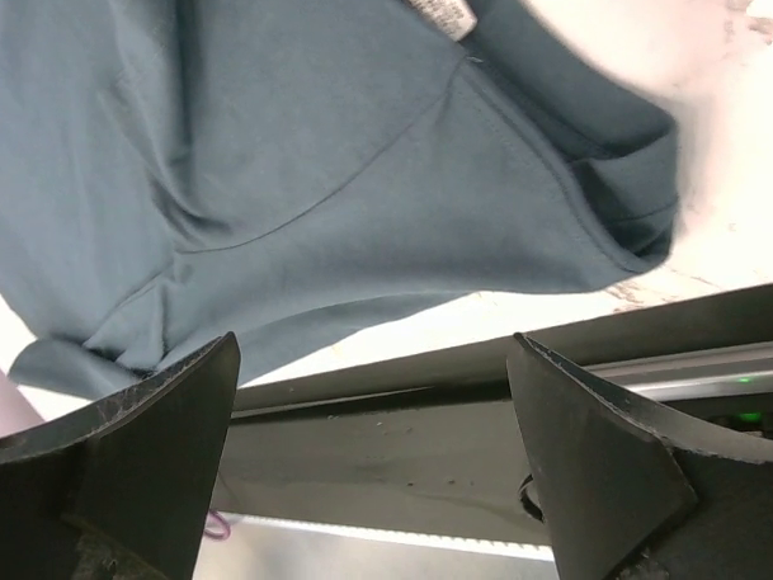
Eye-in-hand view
Prompt: Along the approach direction, how far must the gripper still advance to reach the white label seen at (438,1) (mm)? Write numbers in words.
Response: one hundred seventeen millimetres

Prompt: Sideways, where's the white label seen at (438,1) compared to the fingertips (mm)? Write numbers in words.
Response: twenty-five millimetres to the right

